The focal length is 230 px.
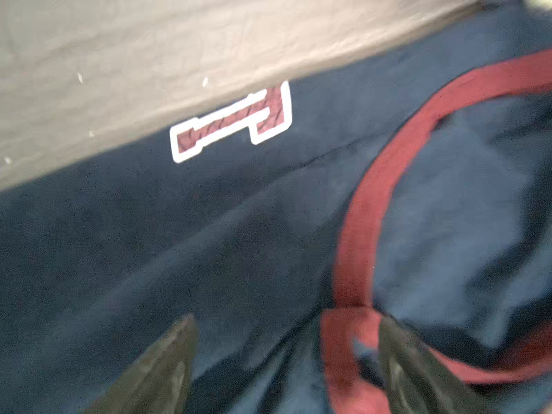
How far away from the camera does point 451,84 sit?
5.22 inches

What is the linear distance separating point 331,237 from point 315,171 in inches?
1.35

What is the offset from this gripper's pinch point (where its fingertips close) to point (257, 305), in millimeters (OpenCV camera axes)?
(-10, -2, 22)

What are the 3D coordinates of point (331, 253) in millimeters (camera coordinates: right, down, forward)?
(30, 23, 124)

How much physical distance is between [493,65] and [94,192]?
229mm

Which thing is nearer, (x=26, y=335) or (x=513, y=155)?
(x=26, y=335)

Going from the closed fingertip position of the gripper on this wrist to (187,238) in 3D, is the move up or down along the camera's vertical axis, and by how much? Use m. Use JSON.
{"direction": "up", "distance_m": 0.034}

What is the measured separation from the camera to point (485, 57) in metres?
0.136

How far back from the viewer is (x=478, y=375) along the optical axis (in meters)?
0.117

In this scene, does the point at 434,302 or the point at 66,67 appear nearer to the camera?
the point at 66,67

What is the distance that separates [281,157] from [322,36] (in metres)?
0.067

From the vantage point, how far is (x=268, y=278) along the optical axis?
119mm

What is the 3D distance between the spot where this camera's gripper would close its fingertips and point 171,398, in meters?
0.042

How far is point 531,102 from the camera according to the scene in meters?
0.138

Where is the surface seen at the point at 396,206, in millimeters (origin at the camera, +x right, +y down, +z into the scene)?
(67, 0, 128)

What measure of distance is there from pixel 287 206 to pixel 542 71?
17.5 cm

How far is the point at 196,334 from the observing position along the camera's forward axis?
10.0 cm

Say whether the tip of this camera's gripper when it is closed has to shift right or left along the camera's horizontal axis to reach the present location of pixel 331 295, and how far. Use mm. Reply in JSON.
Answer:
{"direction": "right", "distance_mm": 29}

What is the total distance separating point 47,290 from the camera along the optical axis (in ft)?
0.337

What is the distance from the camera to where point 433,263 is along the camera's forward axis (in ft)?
0.412

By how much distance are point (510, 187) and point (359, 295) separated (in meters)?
0.111

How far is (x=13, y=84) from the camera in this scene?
0.100 m

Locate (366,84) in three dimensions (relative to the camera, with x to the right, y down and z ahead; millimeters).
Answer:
(51, -65, 128)

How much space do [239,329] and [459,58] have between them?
19.0cm
